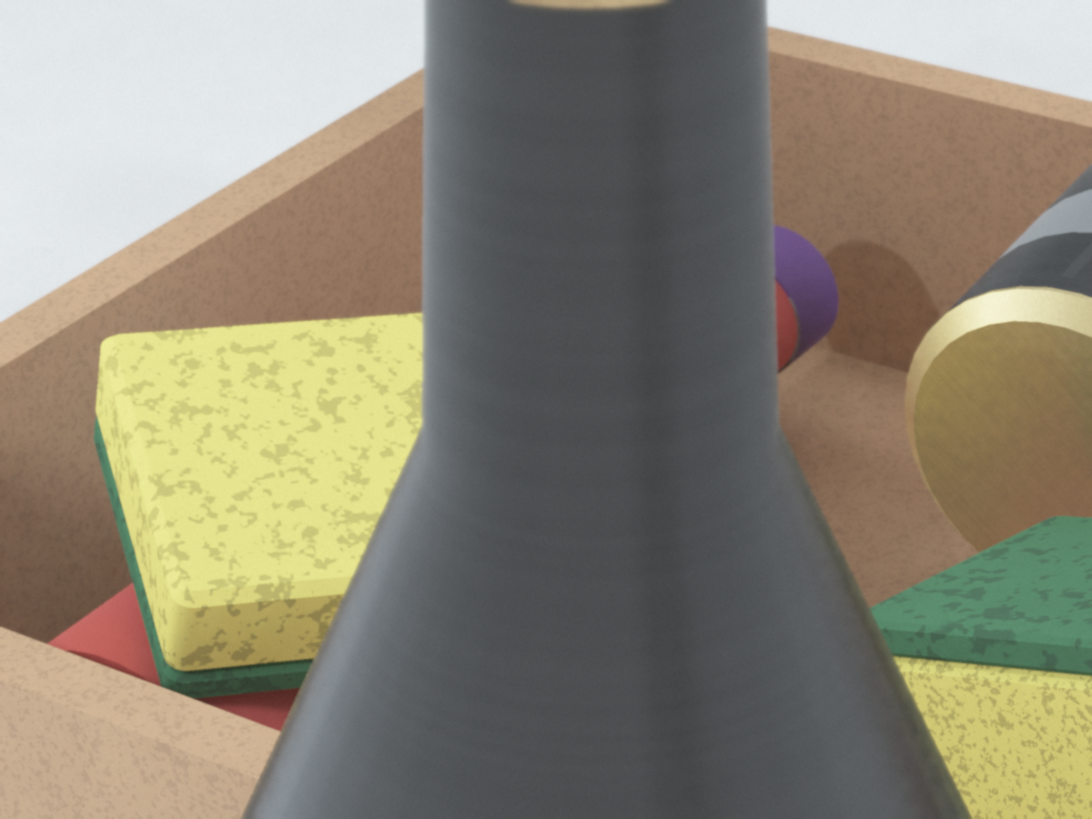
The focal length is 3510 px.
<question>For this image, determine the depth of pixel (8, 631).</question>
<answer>about 587 millimeters</answer>
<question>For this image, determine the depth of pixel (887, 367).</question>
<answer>about 812 millimeters</answer>
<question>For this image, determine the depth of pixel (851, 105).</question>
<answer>about 787 millimeters</answer>
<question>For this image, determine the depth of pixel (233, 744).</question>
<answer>about 557 millimeters</answer>
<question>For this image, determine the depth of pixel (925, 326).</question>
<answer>about 801 millimeters</answer>
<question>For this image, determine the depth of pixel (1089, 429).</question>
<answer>about 604 millimeters</answer>
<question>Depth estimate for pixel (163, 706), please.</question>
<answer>about 567 millimeters</answer>
